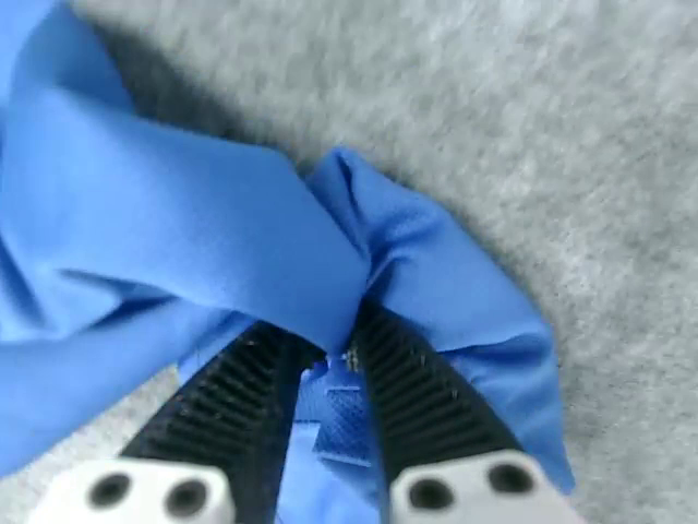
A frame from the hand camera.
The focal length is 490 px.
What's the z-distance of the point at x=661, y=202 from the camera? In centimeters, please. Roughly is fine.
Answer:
Roughly 13 centimeters.
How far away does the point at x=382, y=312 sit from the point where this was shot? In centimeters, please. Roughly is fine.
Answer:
Somewhere near 13 centimeters.
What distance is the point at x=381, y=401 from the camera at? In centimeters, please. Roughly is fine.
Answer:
Roughly 10 centimeters from the viewpoint.
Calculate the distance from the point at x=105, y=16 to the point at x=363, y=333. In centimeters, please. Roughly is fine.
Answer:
approx 10 centimeters
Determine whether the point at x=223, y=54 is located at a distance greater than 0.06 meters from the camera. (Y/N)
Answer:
Y
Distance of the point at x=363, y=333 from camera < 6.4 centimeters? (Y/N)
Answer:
N
